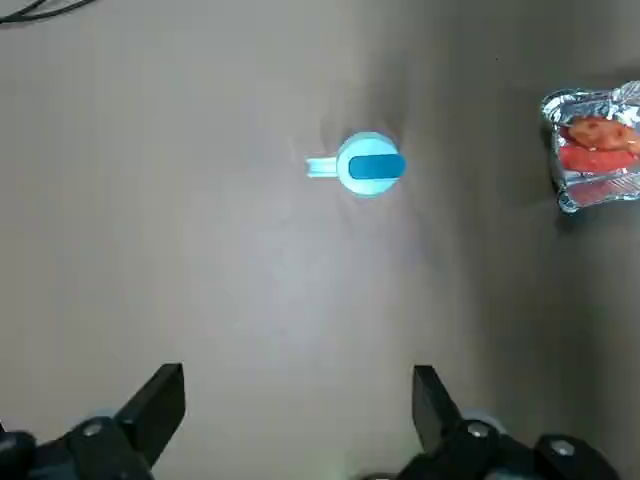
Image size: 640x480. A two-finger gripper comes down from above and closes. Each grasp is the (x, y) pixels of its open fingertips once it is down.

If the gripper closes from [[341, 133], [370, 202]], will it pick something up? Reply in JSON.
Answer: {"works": true}

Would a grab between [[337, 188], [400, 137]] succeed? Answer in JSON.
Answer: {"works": true}

